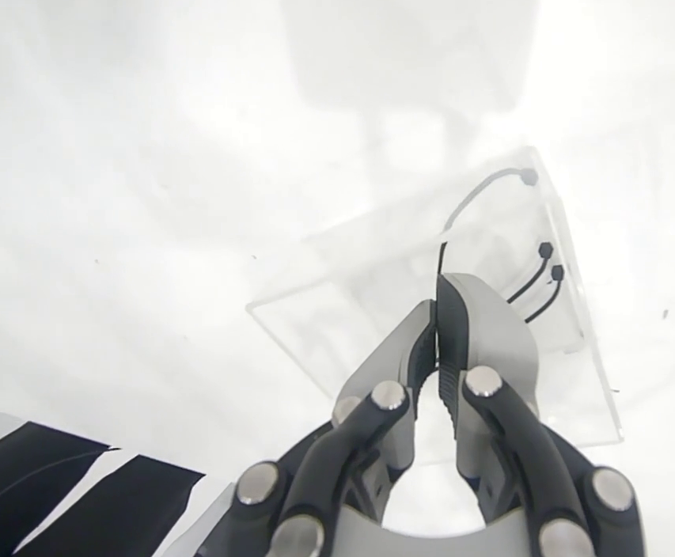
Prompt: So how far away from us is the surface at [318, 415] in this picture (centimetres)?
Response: The surface at [318, 415] lies at roughly 22 cm from the camera.

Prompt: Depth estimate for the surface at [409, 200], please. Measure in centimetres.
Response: The distance between the lens and the surface at [409, 200] is 12 cm.

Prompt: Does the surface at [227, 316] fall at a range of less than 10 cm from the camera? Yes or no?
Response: No

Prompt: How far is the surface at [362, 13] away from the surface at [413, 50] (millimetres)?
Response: Straight-line distance, the surface at [362, 13] to the surface at [413, 50]: 16 mm.

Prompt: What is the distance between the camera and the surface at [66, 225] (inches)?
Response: The range from the camera to the surface at [66, 225] is 7 in.

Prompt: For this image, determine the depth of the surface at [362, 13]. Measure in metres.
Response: Looking through the camera, the surface at [362, 13] is about 0.10 m away.

